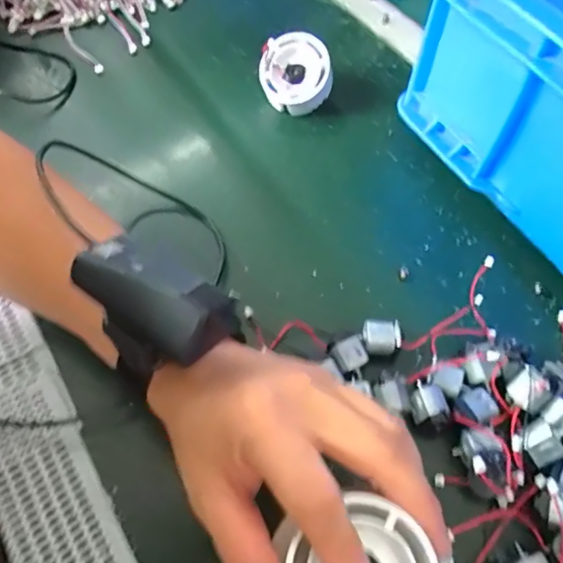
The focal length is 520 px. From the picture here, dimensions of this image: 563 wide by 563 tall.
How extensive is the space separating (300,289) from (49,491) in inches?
7.29

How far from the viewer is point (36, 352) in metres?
0.308

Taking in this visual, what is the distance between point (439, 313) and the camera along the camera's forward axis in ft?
1.077

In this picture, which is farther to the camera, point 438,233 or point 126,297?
point 438,233

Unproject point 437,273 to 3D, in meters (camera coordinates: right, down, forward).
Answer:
(0.106, -0.006, 0.352)

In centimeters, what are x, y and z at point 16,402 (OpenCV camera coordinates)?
(-14.8, 6.8, 29.1)

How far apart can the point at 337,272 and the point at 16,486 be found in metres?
0.223

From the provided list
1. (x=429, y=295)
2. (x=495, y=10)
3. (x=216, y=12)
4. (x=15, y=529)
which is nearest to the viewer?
(x=15, y=529)

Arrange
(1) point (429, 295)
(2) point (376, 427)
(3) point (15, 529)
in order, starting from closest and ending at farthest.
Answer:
(2) point (376, 427) < (3) point (15, 529) < (1) point (429, 295)

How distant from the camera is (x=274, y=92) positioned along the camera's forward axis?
412 mm

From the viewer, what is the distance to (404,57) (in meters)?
0.462

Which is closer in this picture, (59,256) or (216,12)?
(59,256)

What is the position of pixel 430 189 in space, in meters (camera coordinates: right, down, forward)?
(0.109, -0.068, 0.381)

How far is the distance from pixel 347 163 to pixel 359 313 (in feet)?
0.408

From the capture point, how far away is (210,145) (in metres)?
0.410

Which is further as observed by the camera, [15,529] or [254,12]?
[254,12]

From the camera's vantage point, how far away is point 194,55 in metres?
0.461

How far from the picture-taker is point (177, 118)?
0.423 metres

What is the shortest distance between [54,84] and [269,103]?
185 mm

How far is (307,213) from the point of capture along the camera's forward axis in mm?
371

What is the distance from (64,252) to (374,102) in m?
0.291

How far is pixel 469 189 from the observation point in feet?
1.164

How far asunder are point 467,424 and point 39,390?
23.8cm
